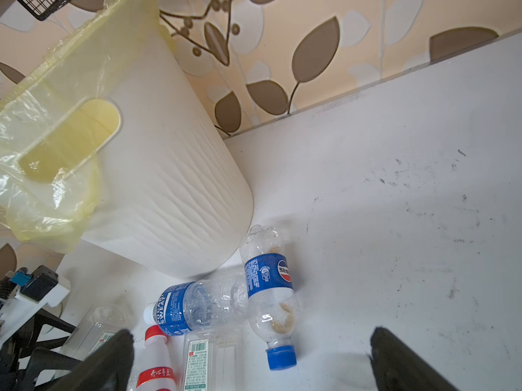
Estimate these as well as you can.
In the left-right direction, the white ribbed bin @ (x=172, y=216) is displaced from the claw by 9.6 cm to the left.
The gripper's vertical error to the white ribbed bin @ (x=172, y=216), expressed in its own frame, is 4.8 cm down.
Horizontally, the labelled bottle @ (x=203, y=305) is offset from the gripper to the left.
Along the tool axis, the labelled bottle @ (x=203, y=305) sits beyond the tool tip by 15.5 cm.
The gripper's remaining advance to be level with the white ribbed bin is 18.9 cm.
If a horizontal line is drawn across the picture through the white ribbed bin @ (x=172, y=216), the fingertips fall below it.
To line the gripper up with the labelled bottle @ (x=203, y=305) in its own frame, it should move 6.1 cm to the left and 14.7 cm down.
